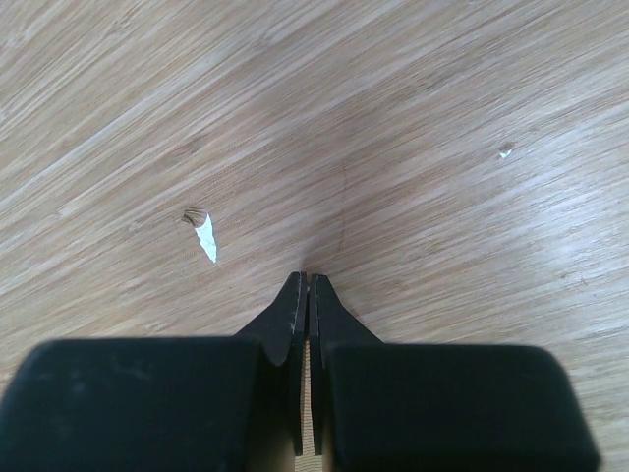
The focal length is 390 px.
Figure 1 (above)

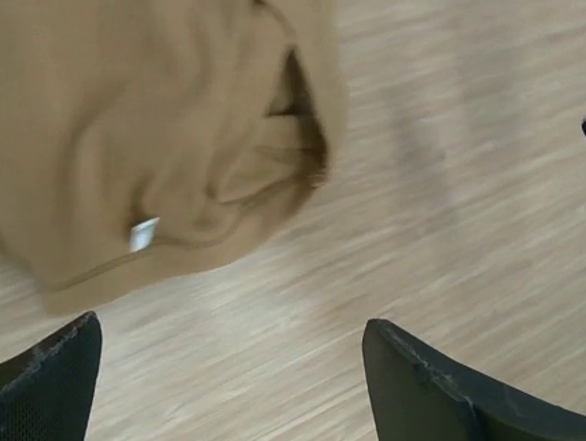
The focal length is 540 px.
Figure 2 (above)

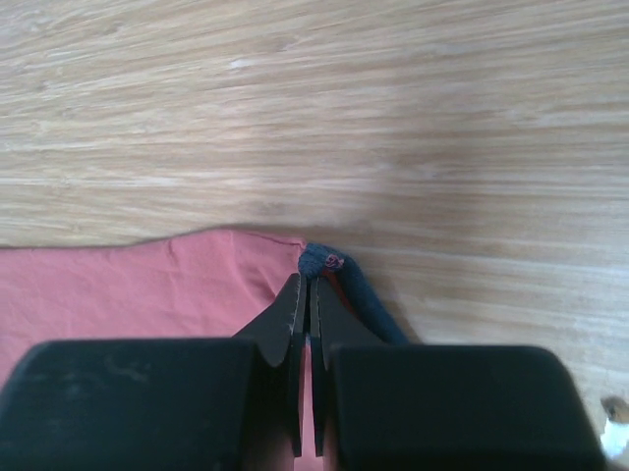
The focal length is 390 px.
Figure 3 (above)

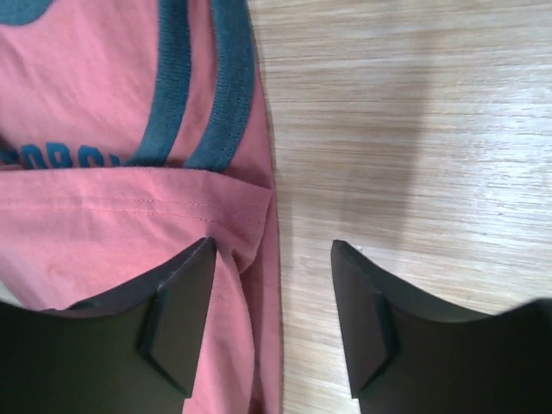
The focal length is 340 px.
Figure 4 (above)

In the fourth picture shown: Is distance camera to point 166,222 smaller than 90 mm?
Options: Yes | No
No
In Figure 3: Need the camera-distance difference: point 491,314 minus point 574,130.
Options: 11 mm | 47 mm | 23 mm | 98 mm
23 mm
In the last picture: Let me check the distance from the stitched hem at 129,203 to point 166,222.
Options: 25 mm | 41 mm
25 mm
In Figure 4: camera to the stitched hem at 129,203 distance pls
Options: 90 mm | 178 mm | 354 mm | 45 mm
178 mm
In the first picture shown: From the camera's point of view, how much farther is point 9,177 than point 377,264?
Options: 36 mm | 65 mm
36 mm
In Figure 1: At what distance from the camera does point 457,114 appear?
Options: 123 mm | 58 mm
123 mm
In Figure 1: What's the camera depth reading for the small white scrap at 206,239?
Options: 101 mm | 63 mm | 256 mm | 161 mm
161 mm
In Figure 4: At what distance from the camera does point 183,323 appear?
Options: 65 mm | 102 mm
102 mm
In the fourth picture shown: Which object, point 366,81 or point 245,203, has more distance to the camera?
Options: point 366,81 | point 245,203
point 245,203
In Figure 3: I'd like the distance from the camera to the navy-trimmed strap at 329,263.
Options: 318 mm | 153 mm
153 mm
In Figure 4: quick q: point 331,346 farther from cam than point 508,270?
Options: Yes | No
Yes
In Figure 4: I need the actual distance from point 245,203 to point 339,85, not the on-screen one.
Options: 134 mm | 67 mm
67 mm
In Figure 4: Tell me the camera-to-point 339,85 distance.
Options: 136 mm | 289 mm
136 mm
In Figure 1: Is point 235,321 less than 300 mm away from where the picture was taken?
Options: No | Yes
Yes
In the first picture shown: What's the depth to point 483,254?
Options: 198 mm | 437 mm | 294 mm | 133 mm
133 mm
